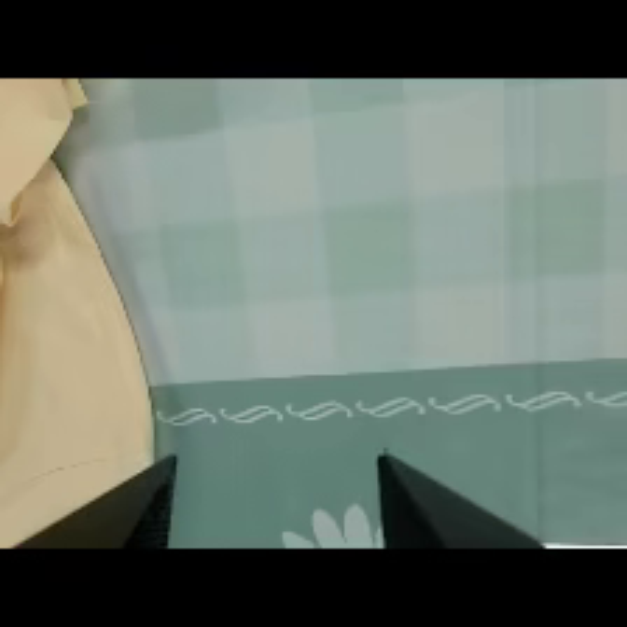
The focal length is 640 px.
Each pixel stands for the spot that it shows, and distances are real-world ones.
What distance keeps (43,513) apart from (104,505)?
265 millimetres

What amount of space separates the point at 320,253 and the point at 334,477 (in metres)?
0.124

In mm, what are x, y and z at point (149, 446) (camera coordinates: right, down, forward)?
(-70, 56, 365)

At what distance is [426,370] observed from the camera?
326 millimetres

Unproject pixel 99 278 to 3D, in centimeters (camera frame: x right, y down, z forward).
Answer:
(-9.1, -3.7, 33.7)

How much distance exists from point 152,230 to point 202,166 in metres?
0.042

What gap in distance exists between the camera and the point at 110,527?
0.140 metres

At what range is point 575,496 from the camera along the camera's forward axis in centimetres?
33.3

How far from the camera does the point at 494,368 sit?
0.320 metres

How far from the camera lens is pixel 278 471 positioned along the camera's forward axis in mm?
358

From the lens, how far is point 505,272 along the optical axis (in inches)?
11.96

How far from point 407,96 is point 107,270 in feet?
0.556

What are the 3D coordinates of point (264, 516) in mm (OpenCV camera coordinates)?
(-4, 97, 368)

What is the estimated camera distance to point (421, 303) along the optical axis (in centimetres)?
31.5

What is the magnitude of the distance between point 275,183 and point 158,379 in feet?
0.405

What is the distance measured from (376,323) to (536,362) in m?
0.080

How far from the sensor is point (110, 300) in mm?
340

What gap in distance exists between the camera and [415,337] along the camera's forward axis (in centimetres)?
32.1
